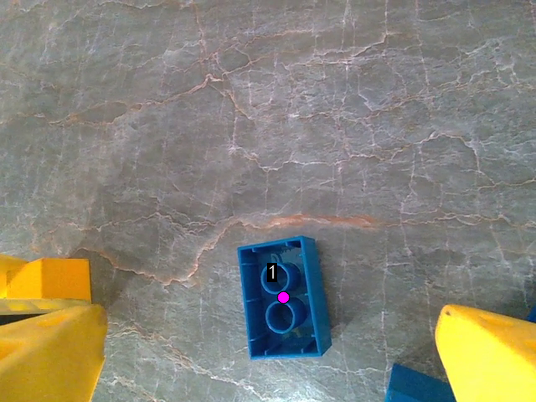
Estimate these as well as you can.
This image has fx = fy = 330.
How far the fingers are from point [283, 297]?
5.7 cm
